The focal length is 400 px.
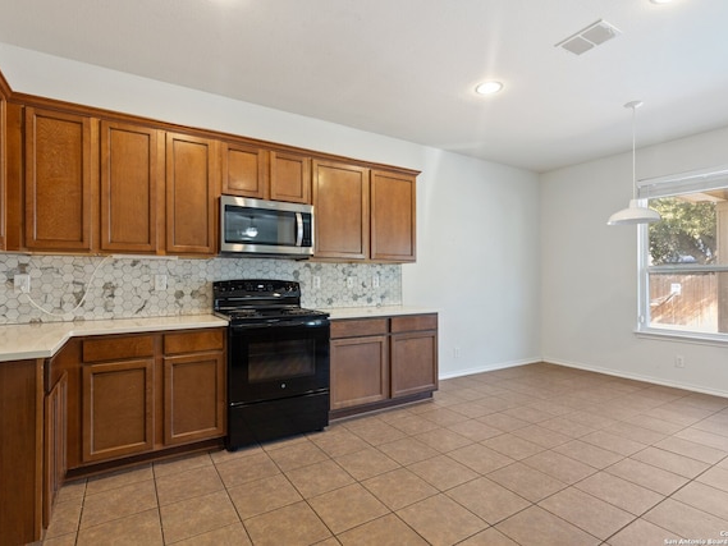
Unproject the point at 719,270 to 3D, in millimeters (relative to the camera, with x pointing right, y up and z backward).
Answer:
(3639, 26, -4064)

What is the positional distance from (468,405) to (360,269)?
5.49ft

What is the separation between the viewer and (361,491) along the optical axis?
2242 mm

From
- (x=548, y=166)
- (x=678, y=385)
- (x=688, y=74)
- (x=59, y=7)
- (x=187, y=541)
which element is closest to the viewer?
(x=187, y=541)

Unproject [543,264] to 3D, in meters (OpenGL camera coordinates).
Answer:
(2.60, 0.13, -5.76)

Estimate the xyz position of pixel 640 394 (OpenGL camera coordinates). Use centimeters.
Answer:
(284, -125, -408)

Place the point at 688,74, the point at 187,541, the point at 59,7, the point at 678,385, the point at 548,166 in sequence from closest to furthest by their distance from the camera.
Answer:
the point at 187,541, the point at 59,7, the point at 688,74, the point at 678,385, the point at 548,166

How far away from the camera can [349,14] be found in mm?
2279

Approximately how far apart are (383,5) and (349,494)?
8.92 ft

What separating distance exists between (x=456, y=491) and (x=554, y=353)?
396 centimetres

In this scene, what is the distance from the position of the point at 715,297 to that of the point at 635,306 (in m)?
0.73

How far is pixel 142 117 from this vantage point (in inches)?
107

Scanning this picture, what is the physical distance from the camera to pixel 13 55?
2598mm

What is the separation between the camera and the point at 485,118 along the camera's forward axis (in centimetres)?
377

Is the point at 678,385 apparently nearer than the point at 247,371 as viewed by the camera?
No

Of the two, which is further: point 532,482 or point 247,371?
point 247,371

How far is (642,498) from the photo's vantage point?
2175 millimetres

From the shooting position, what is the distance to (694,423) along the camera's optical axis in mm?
3265

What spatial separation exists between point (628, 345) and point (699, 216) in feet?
5.26

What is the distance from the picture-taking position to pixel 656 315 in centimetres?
459

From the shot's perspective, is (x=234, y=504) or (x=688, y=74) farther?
(x=688, y=74)

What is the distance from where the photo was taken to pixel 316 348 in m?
3.07

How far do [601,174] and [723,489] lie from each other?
12.5ft
